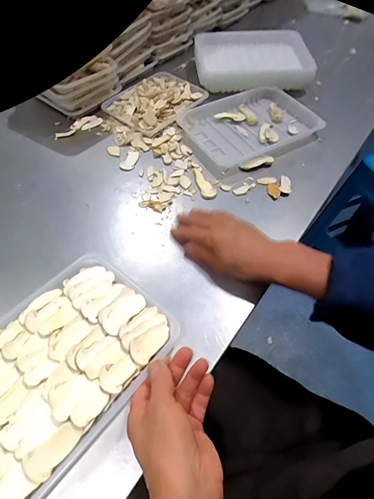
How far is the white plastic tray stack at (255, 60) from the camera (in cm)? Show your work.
Endpoints: (195, 66), (315, 61)
Real size: about 25.3 cm
Size in pixels = sqrt((315 - 195)^2 + (66 - 61)^2) = 120 px
Focal length: about 300 px
Depth = focal length * real size / size in pixels = 300 * 25.3 / 120 = 63.2 cm
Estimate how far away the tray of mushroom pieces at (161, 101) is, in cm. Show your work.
Endpoints: (102, 108), (208, 93)
Real size: about 20.9 cm
Size in pixels = sqrt((208 - 102)^2 + (108 - 93)^2) = 107 px
Depth = focal length * real size / size in pixels = 300 * 20.9 / 107 = 58.6 cm
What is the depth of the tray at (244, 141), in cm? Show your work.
Endpoints: (193, 153), (307, 107)
Real size: about 22.3 cm
Size in pixels = sqrt((307 - 193)^2 + (153 - 107)^2) = 123 px
Depth = focal length * real size / size in pixels = 300 * 22.3 / 123 = 54.4 cm
